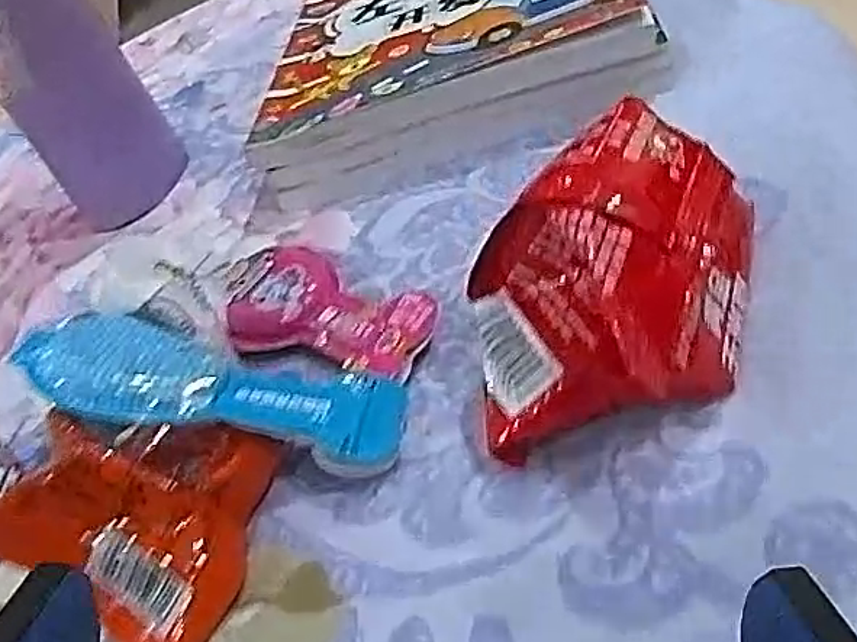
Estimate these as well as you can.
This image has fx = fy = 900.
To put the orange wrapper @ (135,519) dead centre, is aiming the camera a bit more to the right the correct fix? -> no
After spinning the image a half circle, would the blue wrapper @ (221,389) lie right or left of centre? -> right
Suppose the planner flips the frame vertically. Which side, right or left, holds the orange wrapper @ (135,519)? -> left
